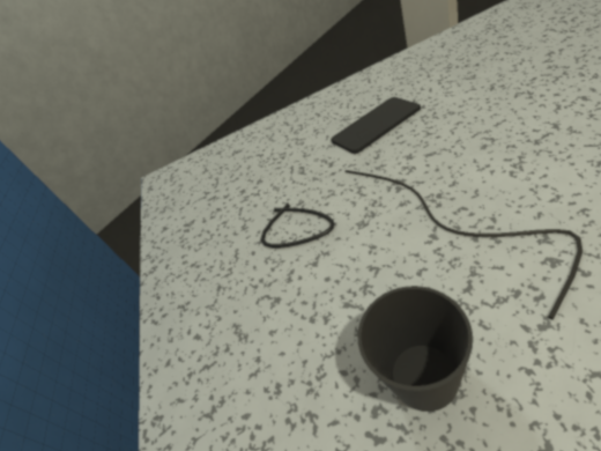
So how far away from us is the cup at <416, 345> in this picture?
a. 35.5 cm
b. 20.0 cm
a

So how far away from us is the spot at pixel <372, 335> in this picture?
a. 62.9 cm
b. 31.9 cm
b

So how far away from us is the spot at pixel <514, 381> in this picture?
a. 58.8 cm
b. 31.2 cm
c. 16.5 cm
d. 8.8 cm
b

So how far away from us is the spot at pixel <111, 124> in this picture?
a. 413.6 cm
b. 238.2 cm
b

